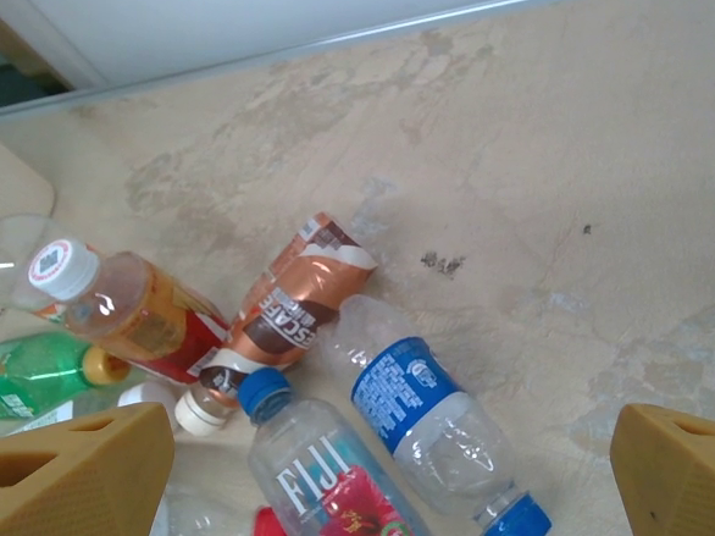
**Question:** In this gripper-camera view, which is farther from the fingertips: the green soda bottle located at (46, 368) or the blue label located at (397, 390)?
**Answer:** the green soda bottle

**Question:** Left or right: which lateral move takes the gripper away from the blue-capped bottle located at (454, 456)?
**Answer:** left

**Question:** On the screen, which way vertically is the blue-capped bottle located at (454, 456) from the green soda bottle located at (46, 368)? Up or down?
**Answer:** down

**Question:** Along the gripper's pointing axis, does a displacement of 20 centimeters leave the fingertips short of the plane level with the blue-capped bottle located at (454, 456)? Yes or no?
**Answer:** no

